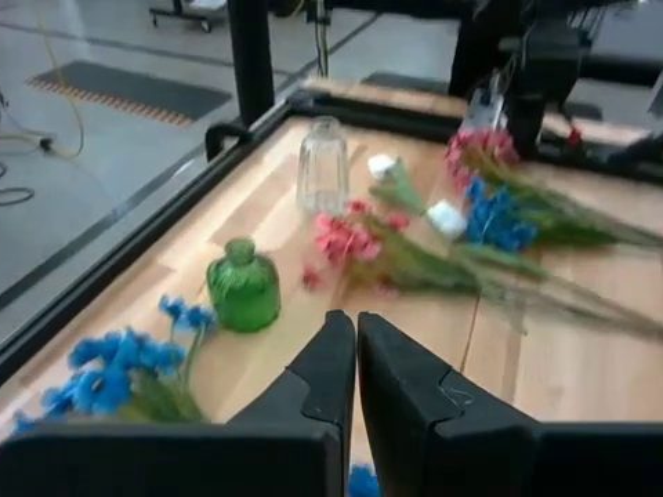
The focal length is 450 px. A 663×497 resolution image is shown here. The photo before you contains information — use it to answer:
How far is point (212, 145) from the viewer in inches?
26.54

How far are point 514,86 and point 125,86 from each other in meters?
3.066

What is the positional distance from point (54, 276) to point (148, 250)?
1445 mm

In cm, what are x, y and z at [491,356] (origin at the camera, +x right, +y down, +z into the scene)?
(14.3, 9.8, 40.8)

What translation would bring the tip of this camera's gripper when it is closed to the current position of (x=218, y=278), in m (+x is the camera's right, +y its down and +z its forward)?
(-0.108, 0.007, 0.291)

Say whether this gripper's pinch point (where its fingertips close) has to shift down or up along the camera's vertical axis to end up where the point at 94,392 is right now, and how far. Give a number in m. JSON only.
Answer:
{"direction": "down", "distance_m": 0.085}

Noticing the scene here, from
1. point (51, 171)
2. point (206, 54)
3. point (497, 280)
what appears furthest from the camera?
point (206, 54)

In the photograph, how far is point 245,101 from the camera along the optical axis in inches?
64.30

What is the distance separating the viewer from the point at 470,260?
0.503 m

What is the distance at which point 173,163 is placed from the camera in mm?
2296

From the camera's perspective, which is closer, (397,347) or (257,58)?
(397,347)

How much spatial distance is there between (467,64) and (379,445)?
3.247 ft

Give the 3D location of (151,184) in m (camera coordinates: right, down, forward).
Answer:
(-0.883, -0.314, 2.151)

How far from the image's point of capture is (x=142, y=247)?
49.8 centimetres

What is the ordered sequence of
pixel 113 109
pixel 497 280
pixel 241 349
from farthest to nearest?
pixel 113 109 → pixel 497 280 → pixel 241 349

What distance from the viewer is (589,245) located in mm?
527

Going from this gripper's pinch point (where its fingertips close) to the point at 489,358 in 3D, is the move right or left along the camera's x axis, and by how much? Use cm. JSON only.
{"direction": "right", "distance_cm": 13.6}

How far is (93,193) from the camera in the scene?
6.828 ft

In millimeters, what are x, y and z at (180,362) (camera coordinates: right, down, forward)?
(-135, 101, 391)

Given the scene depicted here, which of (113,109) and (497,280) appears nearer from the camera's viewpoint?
(497,280)

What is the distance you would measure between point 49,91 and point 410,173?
319.3cm

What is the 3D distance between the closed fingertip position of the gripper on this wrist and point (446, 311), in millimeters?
358

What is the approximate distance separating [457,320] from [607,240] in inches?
8.95

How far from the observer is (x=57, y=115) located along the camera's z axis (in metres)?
2.678

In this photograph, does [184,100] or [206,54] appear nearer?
[184,100]

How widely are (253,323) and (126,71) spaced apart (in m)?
3.417

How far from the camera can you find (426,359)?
0.079 meters
